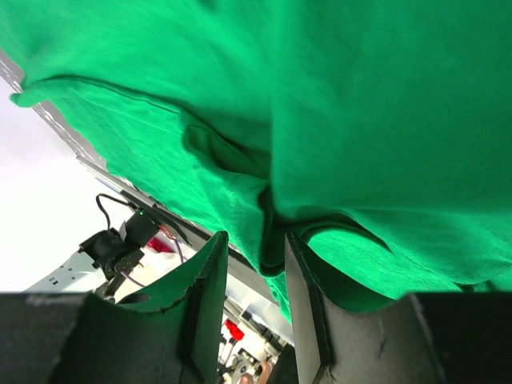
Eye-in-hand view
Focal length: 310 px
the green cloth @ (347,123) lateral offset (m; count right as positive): 0.03
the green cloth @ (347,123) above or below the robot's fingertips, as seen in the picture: above
